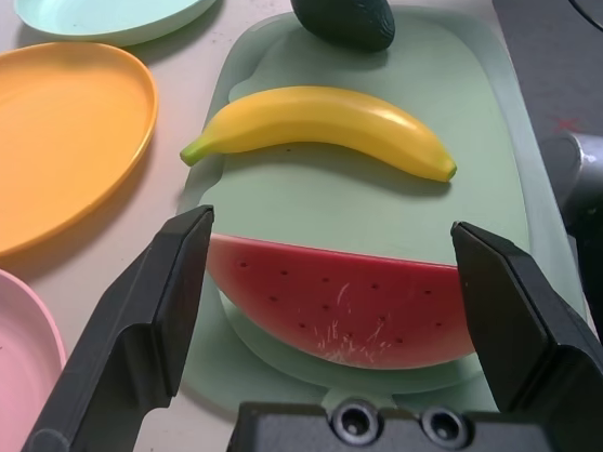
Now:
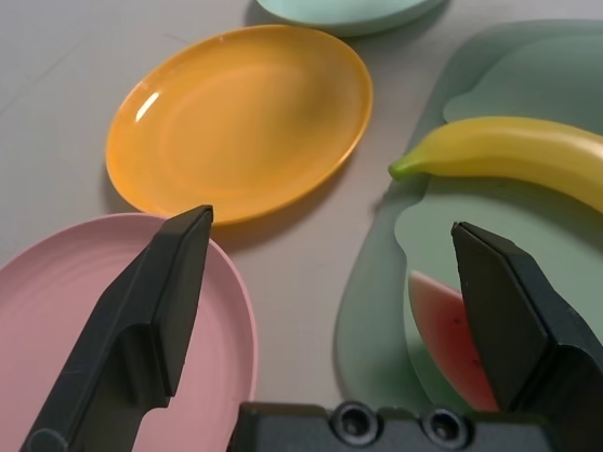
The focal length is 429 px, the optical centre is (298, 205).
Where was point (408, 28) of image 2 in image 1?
[187, 30]
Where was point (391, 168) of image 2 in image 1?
[182, 154]
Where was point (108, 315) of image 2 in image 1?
on the gripper
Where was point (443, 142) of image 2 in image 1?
[224, 118]
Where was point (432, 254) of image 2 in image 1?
[239, 225]
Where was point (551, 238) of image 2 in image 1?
[336, 184]
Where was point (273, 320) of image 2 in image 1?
hidden
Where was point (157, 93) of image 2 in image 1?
out of view
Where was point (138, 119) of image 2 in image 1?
out of view
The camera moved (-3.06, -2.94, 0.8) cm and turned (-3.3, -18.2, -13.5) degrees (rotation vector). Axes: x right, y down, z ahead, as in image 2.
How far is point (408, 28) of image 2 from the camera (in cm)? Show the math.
Same point in image 1: (187, 30)
Lens distortion: small
Without the rotation = (187, 30) rotated by (3.3, 18.2, 13.5) degrees = (370, -2)
Disparity in x = 370 − 408 = -38 px
Pixels from centre = 370 − 298 = 72 px
Depth = (focal length × move right − pixels from centre × move ahead) / disparity = (429 × (-3.06) − 72 × 0.8) / (-38) = (-1312.74 − 57.6) / (-38) = -1370.34 / (-38) = 36.1 cm
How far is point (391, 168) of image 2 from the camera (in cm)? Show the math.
Same point in image 1: (182, 154)
Lens distortion: small
Without the rotation = (182, 154) rotated by (3.3, 18.2, 13.5) degrees = (337, 121)
Disparity in x = 337 − 391 = -54 px
Pixels from centre = 337 − 298 = 39 px
Depth = (focal length × move right − pixels from centre × move ahead) / disparity = (429 × (-3.06) − 39 × 0.8) / (-54) = (-1312.74 − 31.2) / (-54) = -1343.94 / (-54) = 24.9 cm
